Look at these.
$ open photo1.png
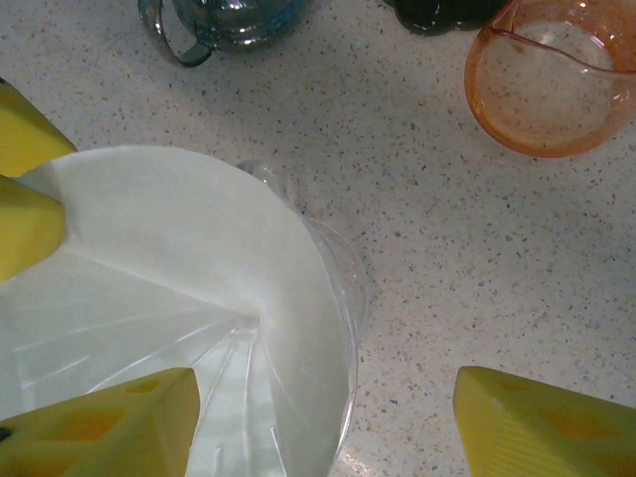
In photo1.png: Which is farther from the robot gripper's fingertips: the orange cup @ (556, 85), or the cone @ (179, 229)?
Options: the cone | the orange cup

the orange cup

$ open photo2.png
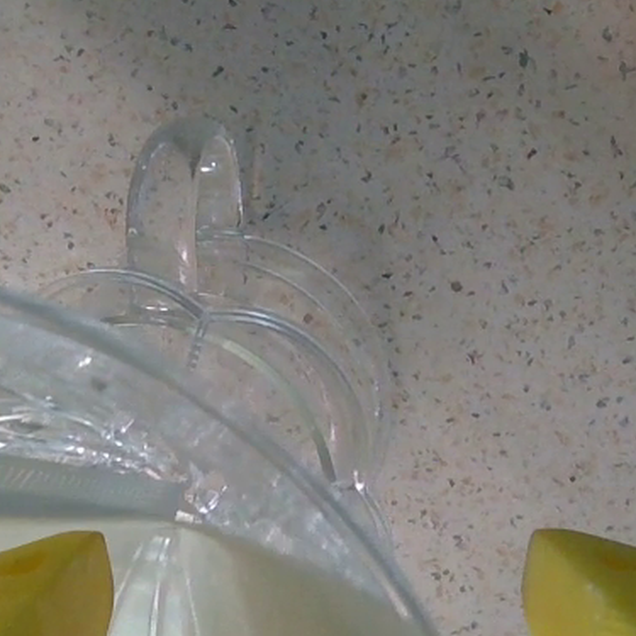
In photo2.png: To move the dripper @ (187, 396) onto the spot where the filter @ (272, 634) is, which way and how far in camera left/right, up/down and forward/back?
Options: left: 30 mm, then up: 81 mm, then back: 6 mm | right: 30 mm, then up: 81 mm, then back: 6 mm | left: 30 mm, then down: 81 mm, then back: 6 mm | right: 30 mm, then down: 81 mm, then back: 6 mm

right: 30 mm, then down: 81 mm, then back: 6 mm

